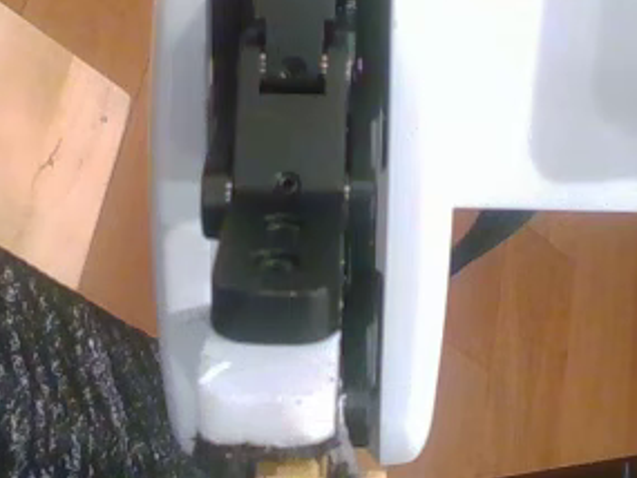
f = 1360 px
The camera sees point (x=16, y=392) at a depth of 0.59 meters.
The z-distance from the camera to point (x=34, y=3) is 1.92 meters.
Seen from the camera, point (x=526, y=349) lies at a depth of 2.71 meters.
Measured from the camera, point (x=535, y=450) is 2.65 meters away.
